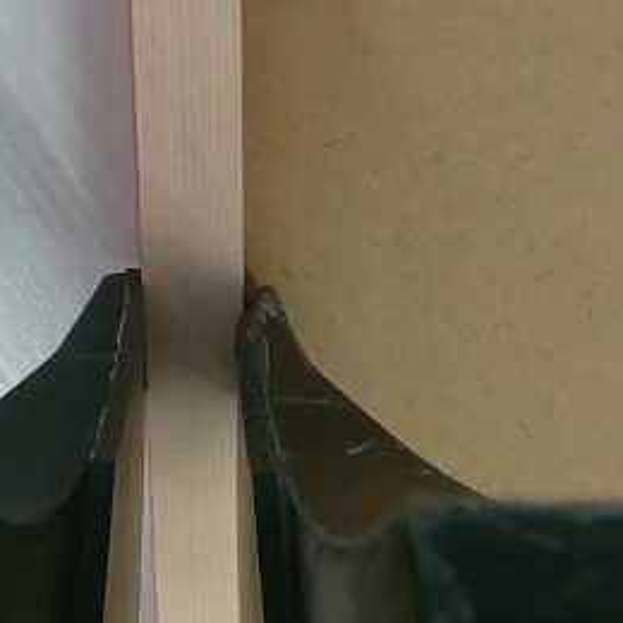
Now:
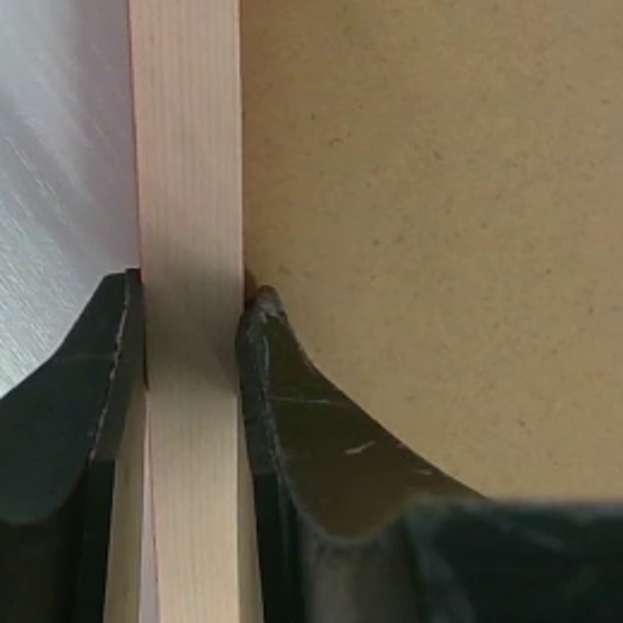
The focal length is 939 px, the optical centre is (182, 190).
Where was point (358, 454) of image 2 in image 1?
on the gripper
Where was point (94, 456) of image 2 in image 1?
on the gripper
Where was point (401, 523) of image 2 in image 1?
on the gripper
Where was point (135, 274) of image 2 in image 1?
on the gripper
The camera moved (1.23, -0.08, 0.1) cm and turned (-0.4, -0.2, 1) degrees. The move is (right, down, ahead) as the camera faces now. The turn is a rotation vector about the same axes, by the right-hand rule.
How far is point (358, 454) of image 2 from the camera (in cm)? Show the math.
Same point in image 1: it moves with the camera, so can't triangulate
Estimated depth ≈ 8.2 cm
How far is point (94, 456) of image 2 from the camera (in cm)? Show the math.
Same point in image 1: it moves with the camera, so can't triangulate
Estimated depth ≈ 8.2 cm
